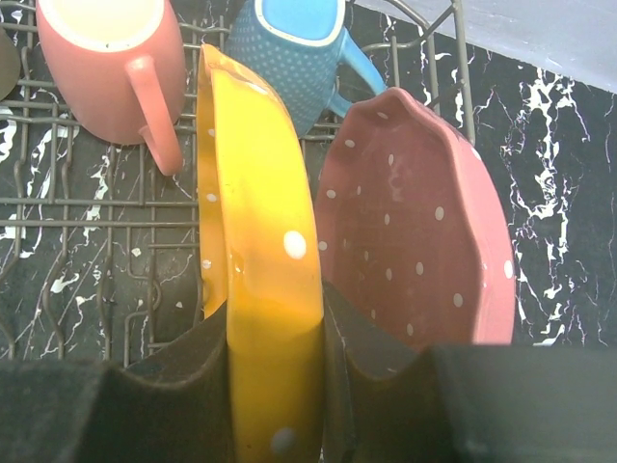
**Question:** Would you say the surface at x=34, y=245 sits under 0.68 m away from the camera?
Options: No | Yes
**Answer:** Yes

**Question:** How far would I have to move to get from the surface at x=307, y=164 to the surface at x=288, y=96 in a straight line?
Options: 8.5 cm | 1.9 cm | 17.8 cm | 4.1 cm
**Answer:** 8.5 cm

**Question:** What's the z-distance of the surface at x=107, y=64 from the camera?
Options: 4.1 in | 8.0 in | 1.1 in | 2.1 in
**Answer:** 8.0 in

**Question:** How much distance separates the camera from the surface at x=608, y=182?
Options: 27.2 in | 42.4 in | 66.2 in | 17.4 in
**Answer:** 17.4 in

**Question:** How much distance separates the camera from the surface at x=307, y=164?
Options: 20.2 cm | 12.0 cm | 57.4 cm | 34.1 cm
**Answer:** 34.1 cm

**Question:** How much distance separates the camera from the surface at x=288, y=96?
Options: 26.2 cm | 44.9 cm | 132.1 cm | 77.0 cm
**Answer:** 26.2 cm

